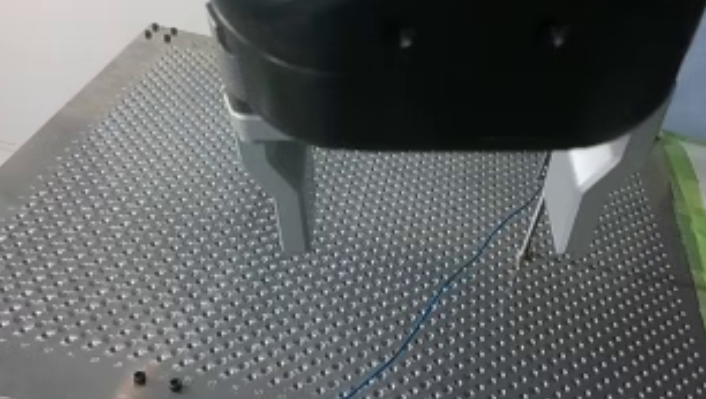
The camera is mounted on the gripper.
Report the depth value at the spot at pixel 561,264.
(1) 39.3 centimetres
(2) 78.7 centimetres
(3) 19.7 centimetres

2

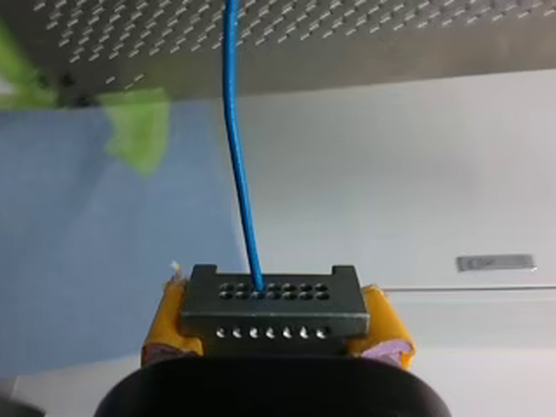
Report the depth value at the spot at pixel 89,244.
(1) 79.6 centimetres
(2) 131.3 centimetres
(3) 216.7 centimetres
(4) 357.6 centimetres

1

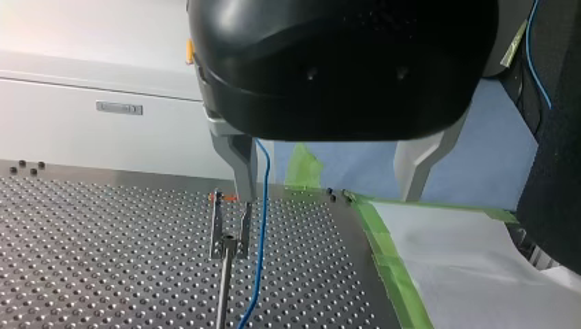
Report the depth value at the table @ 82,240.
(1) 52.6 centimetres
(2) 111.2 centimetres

1

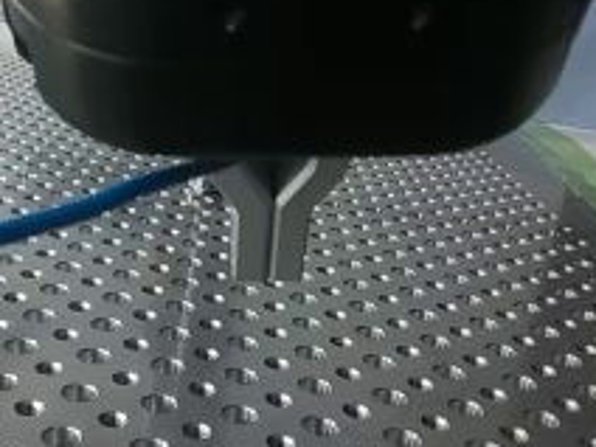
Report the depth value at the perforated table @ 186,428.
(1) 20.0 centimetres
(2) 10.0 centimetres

1

